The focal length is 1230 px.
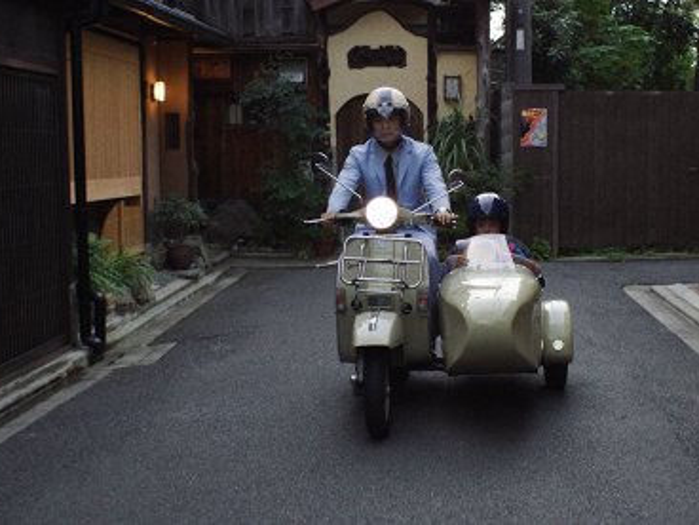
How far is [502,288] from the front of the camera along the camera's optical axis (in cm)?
701

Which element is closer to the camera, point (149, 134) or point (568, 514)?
point (568, 514)

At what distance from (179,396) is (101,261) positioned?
3960 mm

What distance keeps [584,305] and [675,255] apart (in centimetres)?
533

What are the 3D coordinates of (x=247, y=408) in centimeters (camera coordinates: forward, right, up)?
(791, -64, -93)

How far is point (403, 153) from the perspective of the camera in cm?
805

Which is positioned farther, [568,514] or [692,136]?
[692,136]

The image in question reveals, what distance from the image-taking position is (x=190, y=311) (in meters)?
13.1

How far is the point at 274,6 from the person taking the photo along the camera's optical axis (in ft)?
69.4

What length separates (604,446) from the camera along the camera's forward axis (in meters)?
6.63

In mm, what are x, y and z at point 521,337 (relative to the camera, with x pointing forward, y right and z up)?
(6893, 969, -424)

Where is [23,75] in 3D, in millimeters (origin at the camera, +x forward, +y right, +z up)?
(9103, -2343, 1351)

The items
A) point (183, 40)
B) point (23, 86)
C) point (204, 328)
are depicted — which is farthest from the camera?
point (183, 40)

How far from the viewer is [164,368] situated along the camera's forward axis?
9599 mm

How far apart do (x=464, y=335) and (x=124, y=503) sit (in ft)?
6.88

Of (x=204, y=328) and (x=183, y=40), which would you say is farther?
(x=183, y=40)

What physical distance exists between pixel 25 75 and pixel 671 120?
11.1 m

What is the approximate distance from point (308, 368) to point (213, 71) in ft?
40.5

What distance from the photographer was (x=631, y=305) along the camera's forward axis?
12755 mm

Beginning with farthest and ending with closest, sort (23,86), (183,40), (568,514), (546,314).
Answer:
(183,40) → (23,86) → (546,314) → (568,514)

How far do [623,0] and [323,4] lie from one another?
28.4 ft

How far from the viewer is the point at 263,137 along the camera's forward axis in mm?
20700

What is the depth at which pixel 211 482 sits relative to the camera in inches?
240
